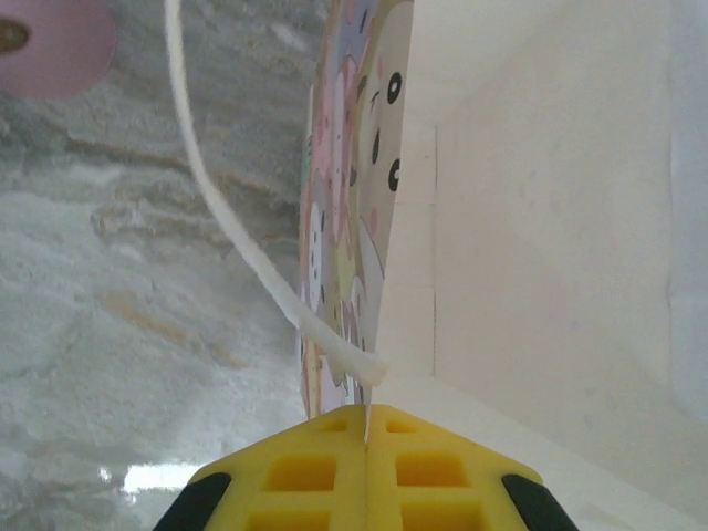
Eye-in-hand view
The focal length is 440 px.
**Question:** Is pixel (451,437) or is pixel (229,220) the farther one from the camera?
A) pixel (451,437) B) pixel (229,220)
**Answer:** B

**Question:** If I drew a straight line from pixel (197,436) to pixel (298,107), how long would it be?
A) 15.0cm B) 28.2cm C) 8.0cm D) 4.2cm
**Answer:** B

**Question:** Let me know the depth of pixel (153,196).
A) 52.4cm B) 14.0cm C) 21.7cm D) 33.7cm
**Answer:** D

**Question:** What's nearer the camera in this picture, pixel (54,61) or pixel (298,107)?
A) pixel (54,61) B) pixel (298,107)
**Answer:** A

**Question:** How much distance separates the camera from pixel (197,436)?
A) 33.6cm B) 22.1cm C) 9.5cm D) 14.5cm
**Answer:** A

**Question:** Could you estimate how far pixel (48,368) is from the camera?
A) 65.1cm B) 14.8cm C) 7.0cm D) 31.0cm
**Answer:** D

